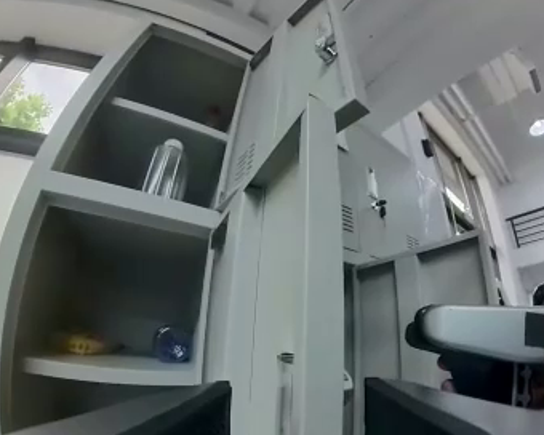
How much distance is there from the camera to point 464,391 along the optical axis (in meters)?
0.12

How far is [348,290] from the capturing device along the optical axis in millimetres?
474

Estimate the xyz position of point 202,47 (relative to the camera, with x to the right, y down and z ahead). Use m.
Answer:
(-0.167, -0.406, 0.528)

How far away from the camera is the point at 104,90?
375 mm

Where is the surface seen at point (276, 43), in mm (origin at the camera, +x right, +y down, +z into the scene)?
(2, -351, 451)

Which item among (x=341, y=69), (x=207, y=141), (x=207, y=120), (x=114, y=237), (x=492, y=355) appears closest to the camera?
(x=492, y=355)

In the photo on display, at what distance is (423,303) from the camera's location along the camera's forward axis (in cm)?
32.4

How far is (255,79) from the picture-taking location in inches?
19.40

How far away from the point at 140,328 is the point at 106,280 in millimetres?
137

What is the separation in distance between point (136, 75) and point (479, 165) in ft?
20.97

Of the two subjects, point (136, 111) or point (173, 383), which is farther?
point (136, 111)

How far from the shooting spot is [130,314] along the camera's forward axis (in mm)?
499

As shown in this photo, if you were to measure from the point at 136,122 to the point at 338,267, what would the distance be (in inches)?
19.77

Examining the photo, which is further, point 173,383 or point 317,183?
point 173,383

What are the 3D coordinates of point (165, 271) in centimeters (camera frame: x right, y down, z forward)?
(-26.6, 12.6, 57.2)

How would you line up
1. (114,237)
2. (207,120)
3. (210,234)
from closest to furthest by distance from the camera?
(210,234) → (114,237) → (207,120)

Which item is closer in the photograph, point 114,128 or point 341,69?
point 341,69

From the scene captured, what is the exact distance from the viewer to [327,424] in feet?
0.28

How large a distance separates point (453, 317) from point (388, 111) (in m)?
1.77

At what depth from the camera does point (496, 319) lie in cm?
9.3

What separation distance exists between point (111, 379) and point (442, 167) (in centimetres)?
464.8

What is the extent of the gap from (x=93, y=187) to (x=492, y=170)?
7239 mm

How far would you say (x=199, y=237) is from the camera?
1.223 ft
